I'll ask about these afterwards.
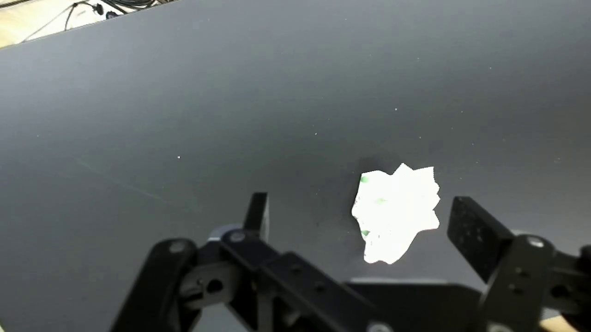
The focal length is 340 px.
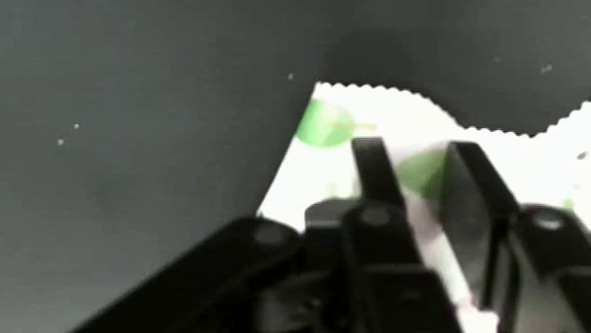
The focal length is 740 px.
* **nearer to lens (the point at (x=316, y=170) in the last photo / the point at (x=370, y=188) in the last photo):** point at (x=370, y=188) in the last photo
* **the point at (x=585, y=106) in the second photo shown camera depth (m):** 0.185
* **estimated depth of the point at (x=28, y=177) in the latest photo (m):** 0.208
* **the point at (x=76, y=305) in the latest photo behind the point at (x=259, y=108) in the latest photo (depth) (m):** 0.044
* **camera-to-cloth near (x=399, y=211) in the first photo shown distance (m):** 0.549
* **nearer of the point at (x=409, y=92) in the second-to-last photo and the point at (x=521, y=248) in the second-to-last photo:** point at (x=521, y=248) in the second-to-last photo
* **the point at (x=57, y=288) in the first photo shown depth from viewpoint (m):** 0.540
